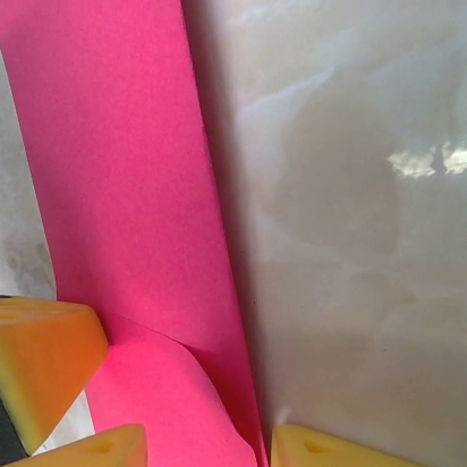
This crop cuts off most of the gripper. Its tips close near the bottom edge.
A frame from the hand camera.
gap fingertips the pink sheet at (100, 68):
9 cm
